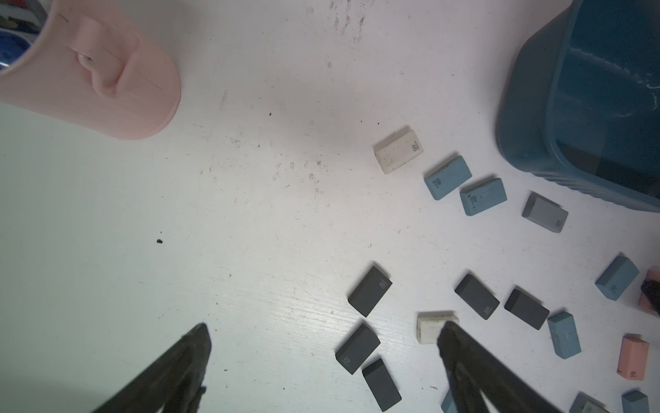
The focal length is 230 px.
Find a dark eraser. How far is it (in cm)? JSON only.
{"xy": [367, 294], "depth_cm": 24.0}
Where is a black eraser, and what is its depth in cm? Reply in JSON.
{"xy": [471, 290], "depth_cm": 25.3}
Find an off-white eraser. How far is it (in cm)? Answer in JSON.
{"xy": [402, 149], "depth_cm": 23.6}
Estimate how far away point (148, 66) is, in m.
0.170
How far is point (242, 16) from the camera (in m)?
0.223
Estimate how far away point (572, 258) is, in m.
0.274
